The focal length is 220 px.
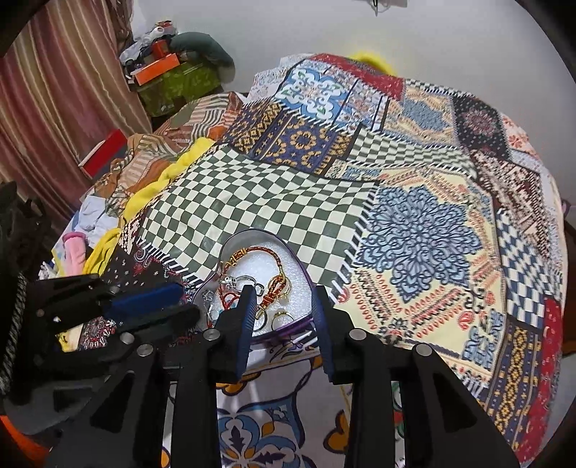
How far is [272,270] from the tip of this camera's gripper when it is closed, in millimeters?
49

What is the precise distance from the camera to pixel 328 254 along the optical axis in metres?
0.195

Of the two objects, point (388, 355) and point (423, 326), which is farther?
point (423, 326)

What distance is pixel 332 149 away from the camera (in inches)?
12.53

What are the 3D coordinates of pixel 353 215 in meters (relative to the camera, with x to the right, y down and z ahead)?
(0.070, -0.022, 0.205)

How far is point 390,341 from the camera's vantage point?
0.128 meters

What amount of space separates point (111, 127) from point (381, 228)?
179.6cm

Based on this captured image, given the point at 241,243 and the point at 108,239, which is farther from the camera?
the point at 108,239

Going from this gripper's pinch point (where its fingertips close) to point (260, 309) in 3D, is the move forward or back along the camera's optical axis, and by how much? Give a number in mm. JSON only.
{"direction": "forward", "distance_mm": 32}

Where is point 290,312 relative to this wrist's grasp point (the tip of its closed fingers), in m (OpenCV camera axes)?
(0.006, 0.016, 0.023)

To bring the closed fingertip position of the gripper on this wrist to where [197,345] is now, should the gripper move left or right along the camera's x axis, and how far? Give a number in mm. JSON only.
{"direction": "left", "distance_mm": 31}

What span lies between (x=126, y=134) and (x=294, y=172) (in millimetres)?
1654

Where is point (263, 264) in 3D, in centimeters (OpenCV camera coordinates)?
(-1.4, 2.2, 18.3)

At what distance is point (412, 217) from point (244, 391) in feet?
0.699

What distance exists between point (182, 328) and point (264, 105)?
383 mm

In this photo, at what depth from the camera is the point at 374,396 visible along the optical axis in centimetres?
4.7

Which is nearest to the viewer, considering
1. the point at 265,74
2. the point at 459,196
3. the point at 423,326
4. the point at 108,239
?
the point at 423,326

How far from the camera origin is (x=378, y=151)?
311 millimetres

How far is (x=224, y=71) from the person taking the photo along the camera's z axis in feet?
3.997

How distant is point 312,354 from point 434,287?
10.9 cm

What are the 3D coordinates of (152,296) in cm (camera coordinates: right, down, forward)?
(-8.0, 3.6, 12.0)

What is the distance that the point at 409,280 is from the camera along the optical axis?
16.0 cm

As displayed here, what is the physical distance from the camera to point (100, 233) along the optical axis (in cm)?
50.1

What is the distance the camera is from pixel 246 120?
0.377m

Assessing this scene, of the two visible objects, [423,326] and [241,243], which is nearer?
[423,326]

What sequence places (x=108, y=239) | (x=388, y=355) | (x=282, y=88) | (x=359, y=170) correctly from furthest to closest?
(x=108, y=239) → (x=282, y=88) → (x=359, y=170) → (x=388, y=355)

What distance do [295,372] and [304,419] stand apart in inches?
1.43
